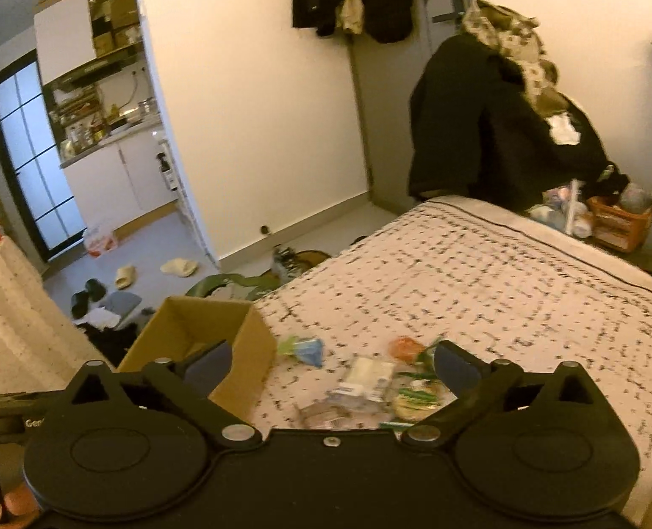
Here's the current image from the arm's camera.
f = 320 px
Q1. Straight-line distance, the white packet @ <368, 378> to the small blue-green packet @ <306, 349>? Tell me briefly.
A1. About 9.7 cm, straight-line.

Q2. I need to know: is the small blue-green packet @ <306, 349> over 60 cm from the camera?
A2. No.

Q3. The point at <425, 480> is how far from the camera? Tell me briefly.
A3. The depth is 4.3 cm.

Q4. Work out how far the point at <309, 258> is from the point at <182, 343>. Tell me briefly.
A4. roughly 102.0 cm

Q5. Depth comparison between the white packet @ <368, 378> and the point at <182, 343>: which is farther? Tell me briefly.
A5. The point at <182, 343> is the farther one.

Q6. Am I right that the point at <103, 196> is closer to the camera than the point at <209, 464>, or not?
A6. No.

